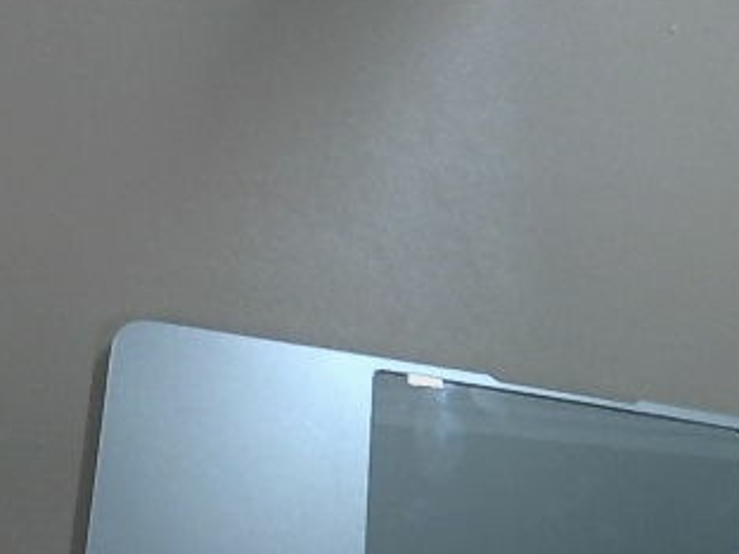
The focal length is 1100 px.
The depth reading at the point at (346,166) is thirty-nine centimetres.
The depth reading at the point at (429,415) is thirty-six centimetres.
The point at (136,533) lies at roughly thirty-one centimetres from the camera.
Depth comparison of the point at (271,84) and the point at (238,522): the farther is the point at (271,84).
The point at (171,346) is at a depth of thirty-four centimetres.
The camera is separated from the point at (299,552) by thirty-three centimetres.
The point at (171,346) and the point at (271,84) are eleven centimetres apart.
